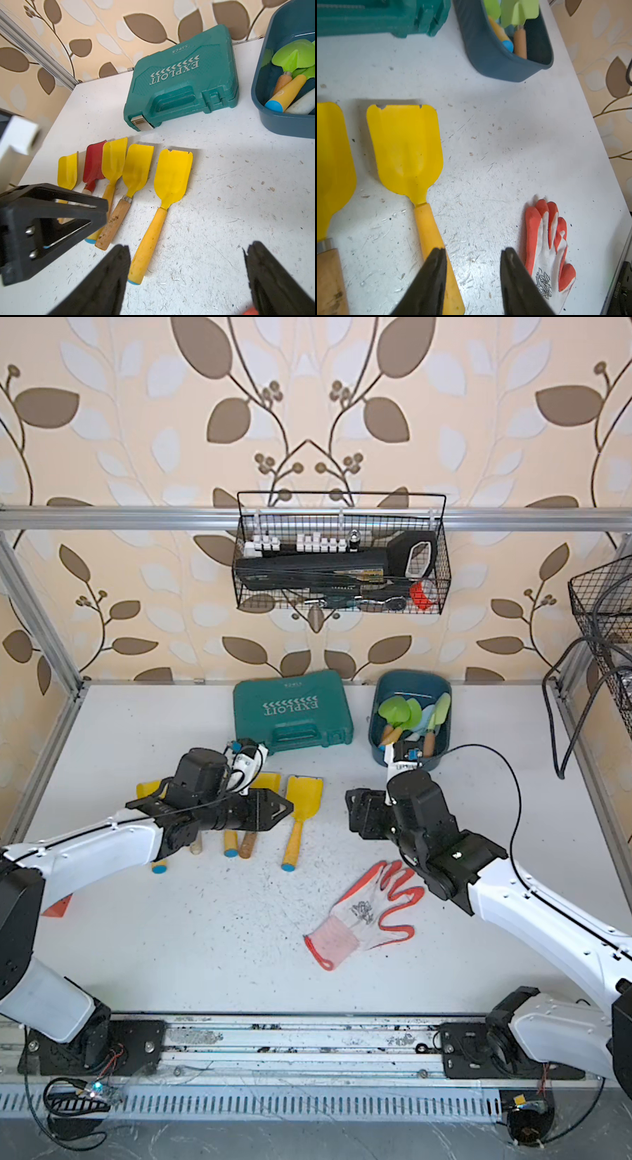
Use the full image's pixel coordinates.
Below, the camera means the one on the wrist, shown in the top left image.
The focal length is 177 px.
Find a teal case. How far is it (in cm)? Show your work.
Position in the image: (181, 78)
Edges: (128, 92), (235, 63)
Apparent span = sqrt((235 - 128)^2 + (92 - 63)^2) = 111 px
Real span: about 23.9 cm
Depth = focal length * real span / apparent span = 177 * 23.9 / 111 = 38.1 cm
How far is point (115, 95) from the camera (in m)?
0.533
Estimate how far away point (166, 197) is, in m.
0.305
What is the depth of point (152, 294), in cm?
25.5
